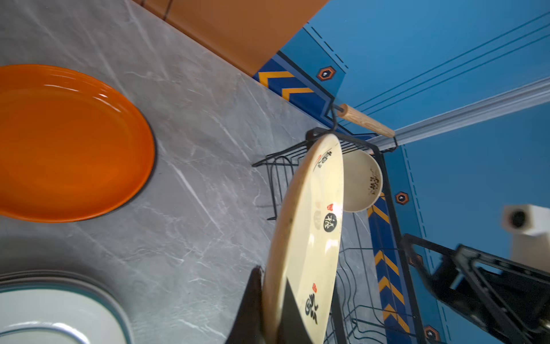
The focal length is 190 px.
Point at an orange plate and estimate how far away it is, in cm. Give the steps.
Location: (77, 141)
Edges: (77, 72), (77, 220)
Size in the image = 220 - 72 = 148 px
True size: about 15.2 cm
Depth = focal length * true size / size in the image = 190 * 15.2 / 148 = 19.5 cm
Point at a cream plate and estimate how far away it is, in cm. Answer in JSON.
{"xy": [302, 261], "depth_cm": 14.5}
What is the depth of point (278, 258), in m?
0.067
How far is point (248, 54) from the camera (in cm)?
42.7
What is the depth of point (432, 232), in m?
0.632
